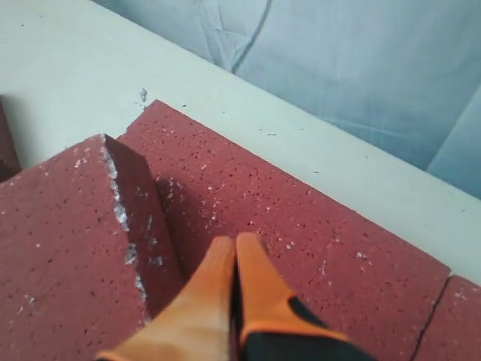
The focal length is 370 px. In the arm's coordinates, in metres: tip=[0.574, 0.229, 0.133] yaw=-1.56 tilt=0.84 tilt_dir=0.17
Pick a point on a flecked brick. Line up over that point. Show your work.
Flecked brick: at (86, 247)
Where the gripper would land: (272, 311)
Gap right in the image ~ -0.081 m
Gap up in the image ~ 0.019 m
Image right, in the arm's axes = (cos(yaw), sin(yaw)) = (cos(-1.56), sin(-1.56)) = (0.011, -1.000)
Image up, in the arm's axes = (-sin(yaw), cos(yaw)) = (1.000, 0.011)
Move = gap right * image right + gap up * image up = -0.081 * (0.011, -1.000) + 0.019 * (1.000, 0.011) = (0.018, 0.081) m
Goal = tip + move = (0.574, 0.229) + (0.018, 0.081) = (0.592, 0.310) m
Distance to move = sqrt(0.018**2 + 0.081**2) = 0.083 m
Already lined up (within 0.02 m)? 0.083 >= 0.02, so no
